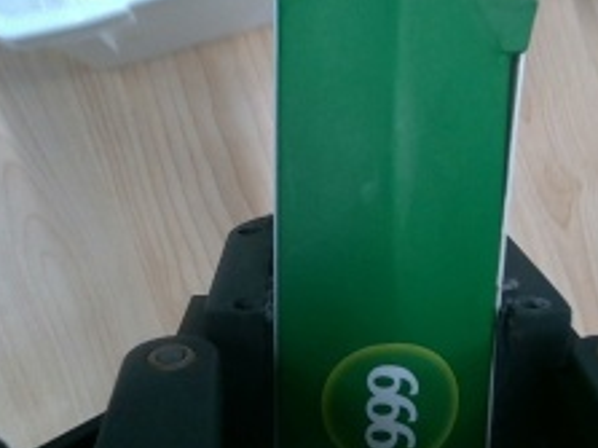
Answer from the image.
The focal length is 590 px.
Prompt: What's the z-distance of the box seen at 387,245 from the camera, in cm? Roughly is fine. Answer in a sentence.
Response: That's 7 centimeters.

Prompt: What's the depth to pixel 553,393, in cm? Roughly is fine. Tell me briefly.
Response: Looks like 8 centimeters.

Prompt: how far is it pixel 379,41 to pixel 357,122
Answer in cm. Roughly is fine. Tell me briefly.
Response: roughly 1 centimeter

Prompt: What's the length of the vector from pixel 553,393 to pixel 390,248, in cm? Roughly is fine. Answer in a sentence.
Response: They're about 3 centimeters apart.

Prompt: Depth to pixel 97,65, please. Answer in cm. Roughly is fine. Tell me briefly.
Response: 30 centimeters, roughly.

